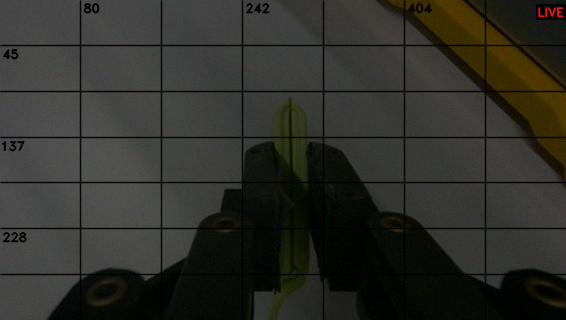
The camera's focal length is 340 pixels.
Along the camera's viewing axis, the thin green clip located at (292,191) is 3.6 in out.
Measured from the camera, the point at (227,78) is 6.6 in away.
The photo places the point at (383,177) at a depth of 6.3 in.
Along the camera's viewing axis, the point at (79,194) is 5.8 in out.
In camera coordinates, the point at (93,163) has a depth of 6.0 in.
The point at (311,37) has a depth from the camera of 7.0 in.
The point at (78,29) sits 6.6 in from the camera.
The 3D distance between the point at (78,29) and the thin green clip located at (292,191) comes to 6.0 in.
